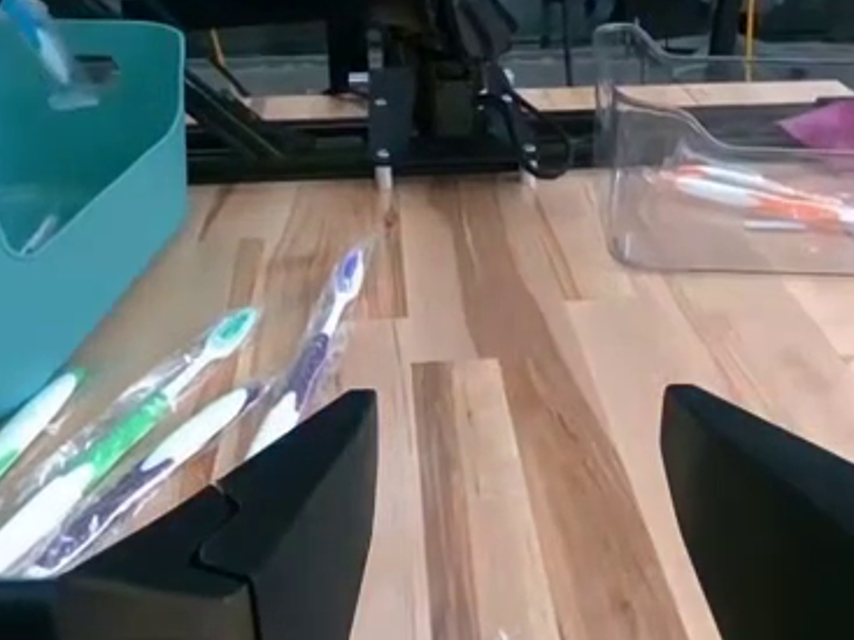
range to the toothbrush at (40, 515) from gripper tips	260 millimeters
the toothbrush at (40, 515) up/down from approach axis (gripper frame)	down: 131 millimeters
